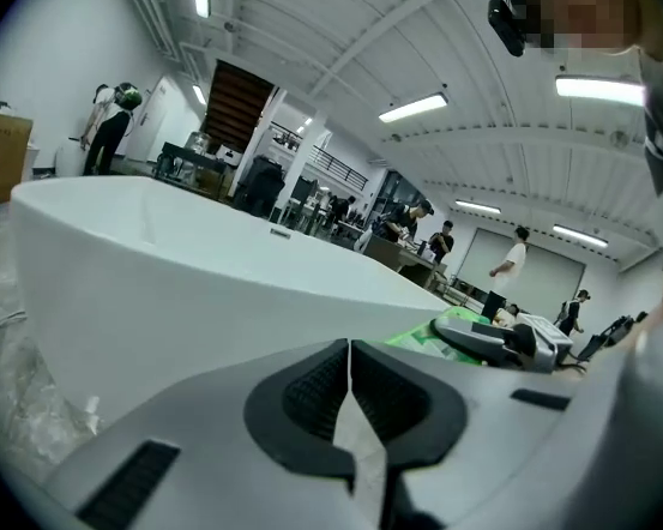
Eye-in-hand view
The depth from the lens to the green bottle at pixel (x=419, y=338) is 16.6cm.
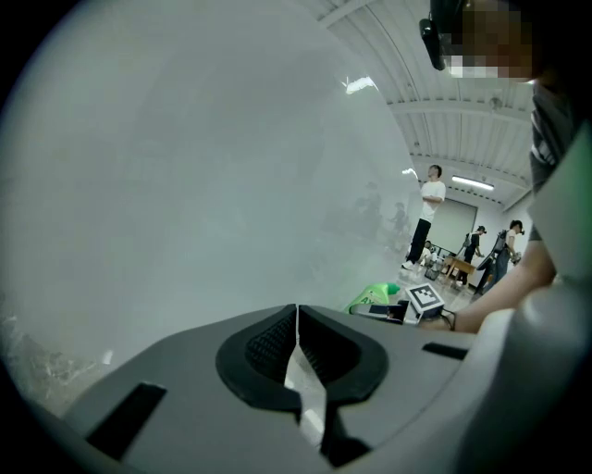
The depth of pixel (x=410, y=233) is 62.4cm.
